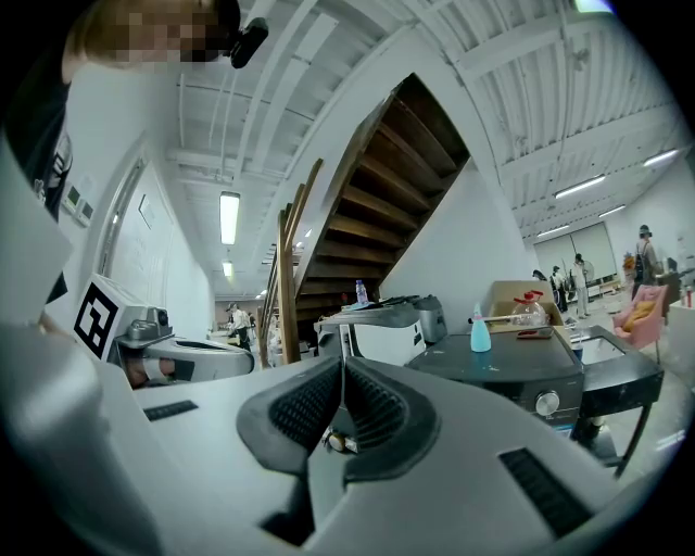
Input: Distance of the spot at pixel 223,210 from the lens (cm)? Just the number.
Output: 154.2
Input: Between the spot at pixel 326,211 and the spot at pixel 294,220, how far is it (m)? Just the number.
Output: 0.538
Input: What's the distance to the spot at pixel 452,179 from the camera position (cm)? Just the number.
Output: 160.5
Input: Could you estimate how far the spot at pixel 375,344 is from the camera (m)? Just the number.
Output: 0.849
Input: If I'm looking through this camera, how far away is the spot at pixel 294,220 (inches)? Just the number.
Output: 65.3
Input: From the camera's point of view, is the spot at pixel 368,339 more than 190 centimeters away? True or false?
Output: False
